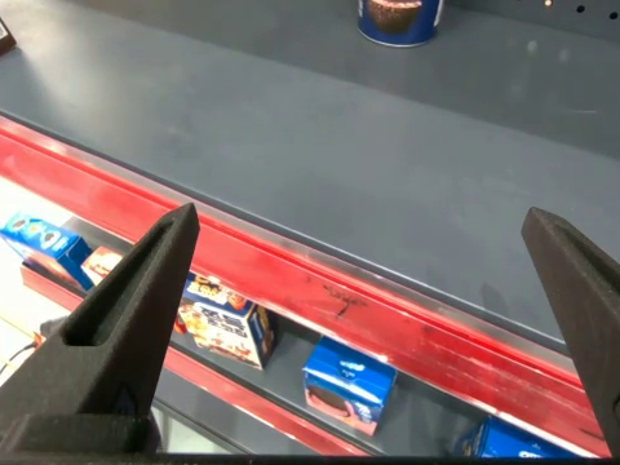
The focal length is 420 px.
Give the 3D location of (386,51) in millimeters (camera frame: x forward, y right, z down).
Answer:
(342, 64, -150)

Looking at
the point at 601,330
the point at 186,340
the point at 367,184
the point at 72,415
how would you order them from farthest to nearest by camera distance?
the point at 186,340
the point at 367,184
the point at 601,330
the point at 72,415

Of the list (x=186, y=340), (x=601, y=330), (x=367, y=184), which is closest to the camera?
(x=601, y=330)

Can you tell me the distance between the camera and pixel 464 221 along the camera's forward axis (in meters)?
0.245

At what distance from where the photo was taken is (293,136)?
0.284 m

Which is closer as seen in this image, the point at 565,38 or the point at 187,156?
the point at 187,156

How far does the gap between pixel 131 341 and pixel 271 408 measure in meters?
0.487

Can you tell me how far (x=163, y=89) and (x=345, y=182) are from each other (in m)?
0.159

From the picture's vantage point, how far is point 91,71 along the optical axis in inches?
12.97

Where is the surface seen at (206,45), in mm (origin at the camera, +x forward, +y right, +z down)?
(350, -85, -154)

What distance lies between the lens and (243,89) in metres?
0.314

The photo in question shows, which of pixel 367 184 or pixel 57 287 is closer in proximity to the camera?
pixel 367 184

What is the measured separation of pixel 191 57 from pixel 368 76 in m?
0.142

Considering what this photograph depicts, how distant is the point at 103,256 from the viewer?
25.05 inches

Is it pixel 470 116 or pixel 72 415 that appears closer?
pixel 72 415

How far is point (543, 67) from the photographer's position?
1.086 ft

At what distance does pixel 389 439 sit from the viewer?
1.608 feet

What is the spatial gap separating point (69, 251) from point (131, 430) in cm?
65.6

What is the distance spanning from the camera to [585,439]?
0.191m

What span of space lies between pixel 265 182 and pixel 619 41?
1.135 ft

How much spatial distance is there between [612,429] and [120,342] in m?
0.099

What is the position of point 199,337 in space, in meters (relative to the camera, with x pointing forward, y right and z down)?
(0.541, -0.139, 0.134)

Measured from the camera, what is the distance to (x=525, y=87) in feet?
1.040
